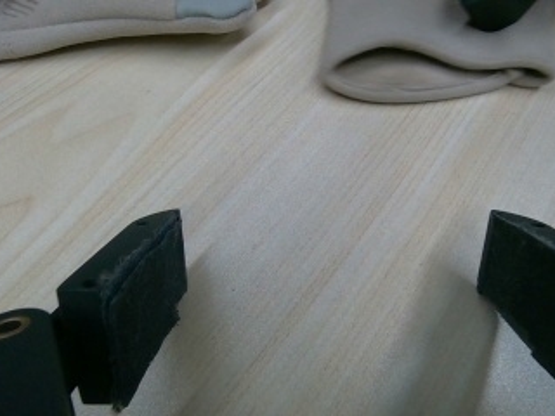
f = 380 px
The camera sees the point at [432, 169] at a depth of 12 cm.
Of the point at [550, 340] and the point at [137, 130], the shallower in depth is the point at [550, 340].
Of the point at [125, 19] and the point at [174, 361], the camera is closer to the point at [174, 361].
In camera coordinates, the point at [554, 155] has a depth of 12 cm.
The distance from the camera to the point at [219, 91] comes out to 14 cm.
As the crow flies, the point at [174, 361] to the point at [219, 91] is 9 cm.
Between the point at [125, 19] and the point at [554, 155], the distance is 16 cm.
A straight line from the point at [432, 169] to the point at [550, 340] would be 6 cm long.
